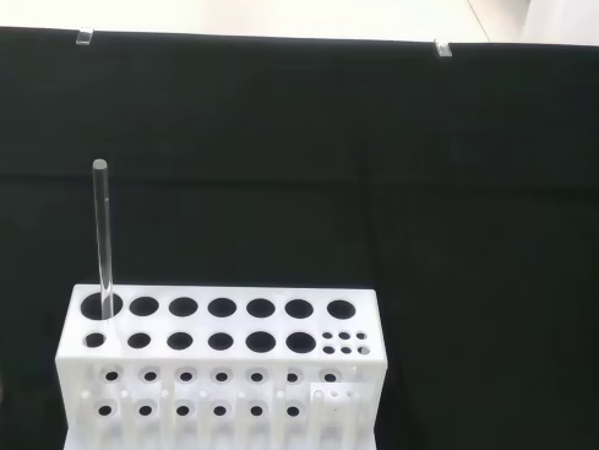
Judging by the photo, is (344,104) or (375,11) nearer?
(344,104)

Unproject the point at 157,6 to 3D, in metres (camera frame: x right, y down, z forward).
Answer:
(-0.490, -0.754, 2.579)

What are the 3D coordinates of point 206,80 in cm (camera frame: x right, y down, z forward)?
(-11.9, -18.5, 95.2)

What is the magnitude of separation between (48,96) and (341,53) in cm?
39.2

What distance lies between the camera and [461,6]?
2.836 m

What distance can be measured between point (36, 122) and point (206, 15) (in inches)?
71.90

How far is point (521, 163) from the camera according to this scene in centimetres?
86.6

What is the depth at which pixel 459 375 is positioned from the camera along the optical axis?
62.9 centimetres

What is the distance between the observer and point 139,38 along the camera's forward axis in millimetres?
1018

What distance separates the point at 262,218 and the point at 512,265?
249 mm

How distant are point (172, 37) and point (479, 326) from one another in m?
0.602

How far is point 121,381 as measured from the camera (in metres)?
0.544

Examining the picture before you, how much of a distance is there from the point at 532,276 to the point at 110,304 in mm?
409

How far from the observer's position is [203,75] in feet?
3.147

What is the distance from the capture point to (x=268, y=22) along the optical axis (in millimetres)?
2594

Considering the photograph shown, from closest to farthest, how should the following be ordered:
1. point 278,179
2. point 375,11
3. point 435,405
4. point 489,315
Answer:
point 435,405 → point 489,315 → point 278,179 → point 375,11

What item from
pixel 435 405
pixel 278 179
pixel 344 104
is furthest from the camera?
pixel 344 104

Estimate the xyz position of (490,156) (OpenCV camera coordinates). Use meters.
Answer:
(0.220, -0.079, 0.872)

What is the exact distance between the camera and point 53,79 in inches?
36.41

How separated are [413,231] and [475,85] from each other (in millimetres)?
320

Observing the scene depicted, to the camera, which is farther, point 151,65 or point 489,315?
point 151,65

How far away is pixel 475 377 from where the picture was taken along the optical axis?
0.629 metres

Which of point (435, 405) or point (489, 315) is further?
point (489, 315)
